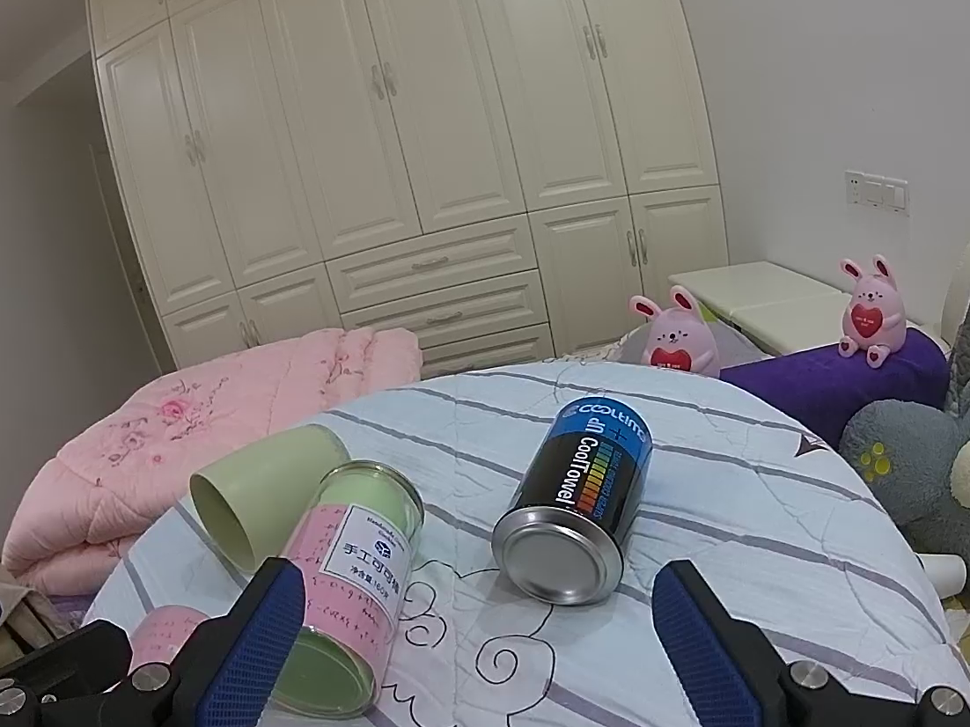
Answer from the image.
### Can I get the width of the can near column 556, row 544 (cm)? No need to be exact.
roughly 6cm

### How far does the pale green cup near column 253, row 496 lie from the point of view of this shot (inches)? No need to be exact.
roughly 13in

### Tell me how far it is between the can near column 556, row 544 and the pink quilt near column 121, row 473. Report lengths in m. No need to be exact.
roughly 0.99m

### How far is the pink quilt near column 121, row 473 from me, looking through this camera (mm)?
roughly 905mm

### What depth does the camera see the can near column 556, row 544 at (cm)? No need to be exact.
roughly 24cm

